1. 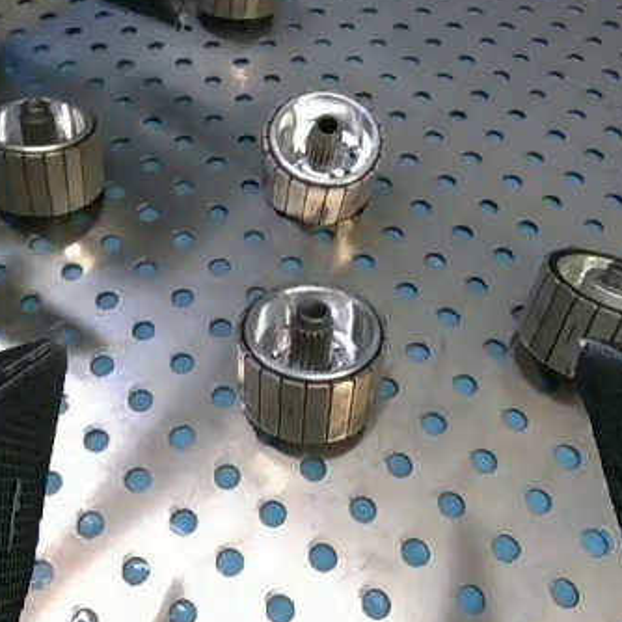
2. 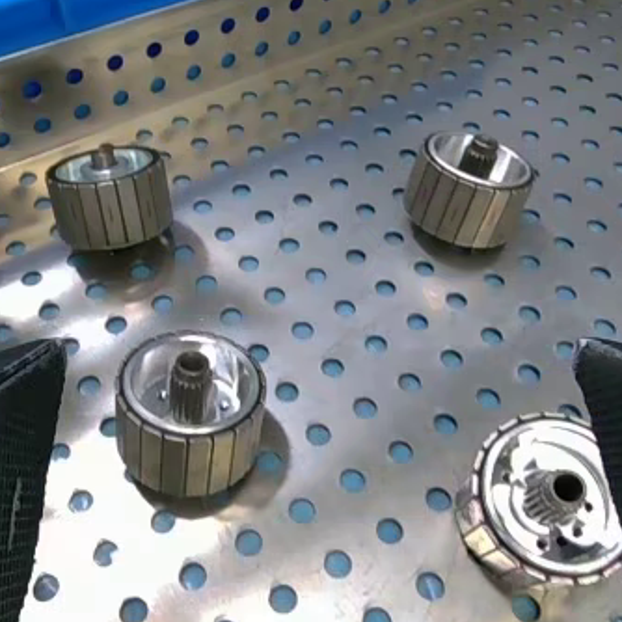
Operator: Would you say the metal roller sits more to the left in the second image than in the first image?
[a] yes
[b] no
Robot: a
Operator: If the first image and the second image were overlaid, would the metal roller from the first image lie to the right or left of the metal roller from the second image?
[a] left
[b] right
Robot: b
